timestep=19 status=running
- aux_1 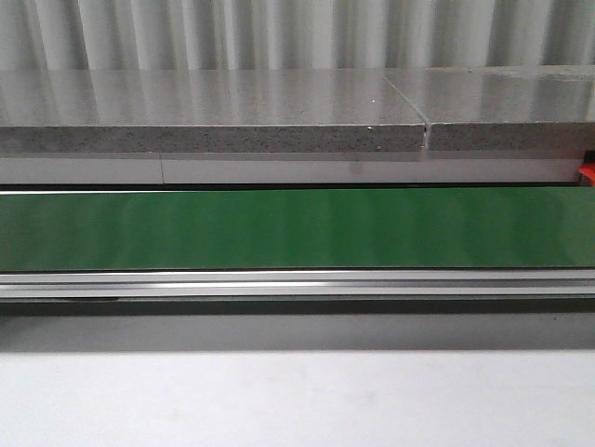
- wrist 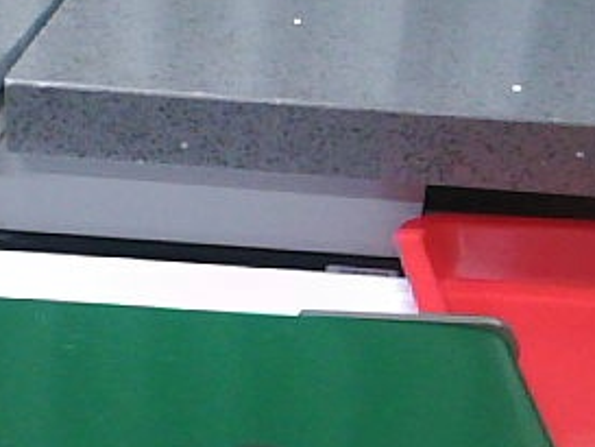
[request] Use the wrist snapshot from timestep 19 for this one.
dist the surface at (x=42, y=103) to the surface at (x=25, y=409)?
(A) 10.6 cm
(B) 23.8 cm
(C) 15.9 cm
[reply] (B)
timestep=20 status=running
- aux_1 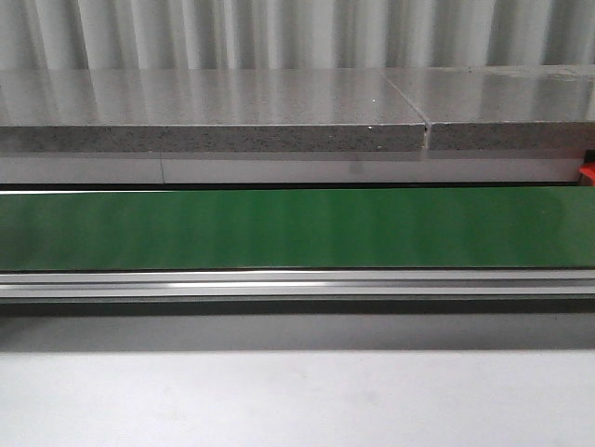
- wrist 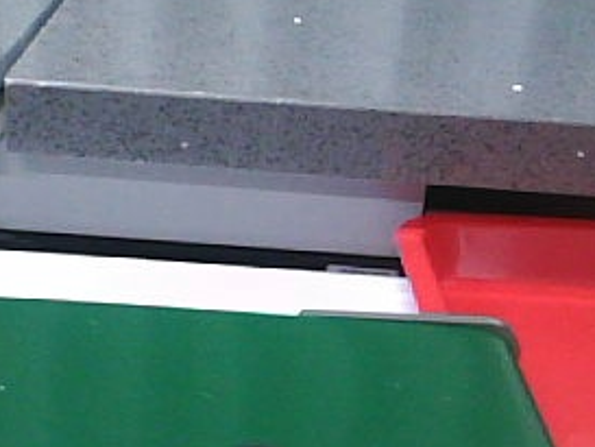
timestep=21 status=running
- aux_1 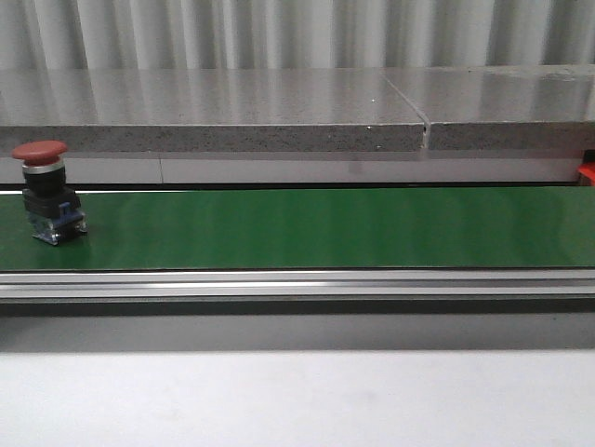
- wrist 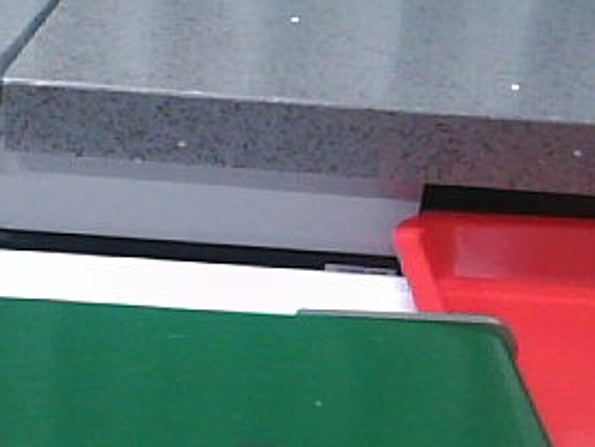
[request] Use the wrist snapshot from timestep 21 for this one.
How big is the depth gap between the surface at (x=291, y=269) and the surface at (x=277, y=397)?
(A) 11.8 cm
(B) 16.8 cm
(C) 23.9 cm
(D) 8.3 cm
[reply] (C)
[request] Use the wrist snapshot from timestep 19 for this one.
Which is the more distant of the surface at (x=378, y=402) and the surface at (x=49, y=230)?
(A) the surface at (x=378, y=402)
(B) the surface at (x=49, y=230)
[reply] (B)
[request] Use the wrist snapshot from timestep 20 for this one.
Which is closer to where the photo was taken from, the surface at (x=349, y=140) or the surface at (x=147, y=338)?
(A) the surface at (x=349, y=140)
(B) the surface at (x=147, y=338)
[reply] (B)
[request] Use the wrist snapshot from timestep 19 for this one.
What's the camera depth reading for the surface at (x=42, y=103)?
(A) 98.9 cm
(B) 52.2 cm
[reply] (B)
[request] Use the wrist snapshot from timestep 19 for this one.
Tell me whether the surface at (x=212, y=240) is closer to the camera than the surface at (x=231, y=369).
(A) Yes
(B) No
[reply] (B)
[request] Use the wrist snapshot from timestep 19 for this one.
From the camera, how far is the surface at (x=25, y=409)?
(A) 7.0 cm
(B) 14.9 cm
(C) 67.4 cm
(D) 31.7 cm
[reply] (D)
